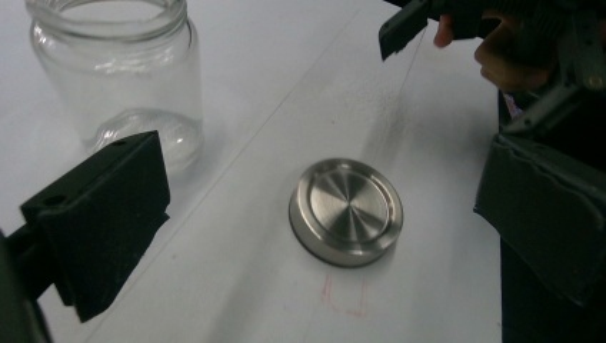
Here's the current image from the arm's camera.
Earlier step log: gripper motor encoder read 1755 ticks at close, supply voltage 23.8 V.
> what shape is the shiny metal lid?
Round, like a short disc
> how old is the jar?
I can't tell the jar's age from a photo.
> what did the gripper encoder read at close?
1755 ticks
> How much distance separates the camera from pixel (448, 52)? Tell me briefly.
Pixel (448, 52) has a depth from the camera of 40.5 centimetres.
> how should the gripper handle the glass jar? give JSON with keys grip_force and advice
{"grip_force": "gentle", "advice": "Grip the sides evenly, lift slowly and set it down softly, since glass can crack."}
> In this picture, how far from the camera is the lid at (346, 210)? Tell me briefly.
Along the camera's viewing axis, the lid at (346, 210) is 19.3 centimetres out.
